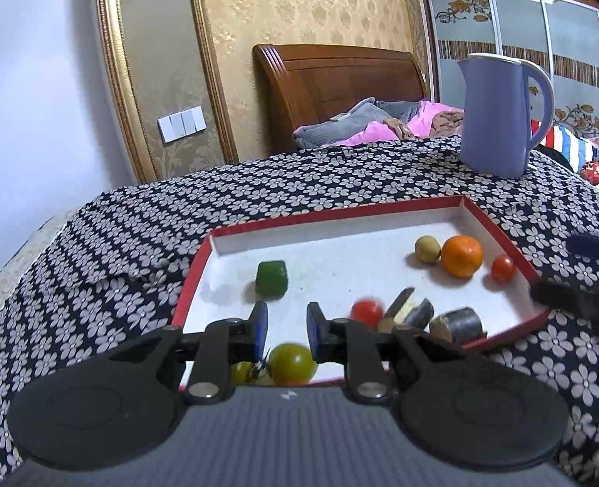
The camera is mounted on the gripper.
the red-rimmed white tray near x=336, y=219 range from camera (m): 0.319
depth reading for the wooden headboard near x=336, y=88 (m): 1.327
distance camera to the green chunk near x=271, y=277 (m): 0.257
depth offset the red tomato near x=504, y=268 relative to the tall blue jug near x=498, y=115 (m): -0.167
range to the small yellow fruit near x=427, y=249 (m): 0.264
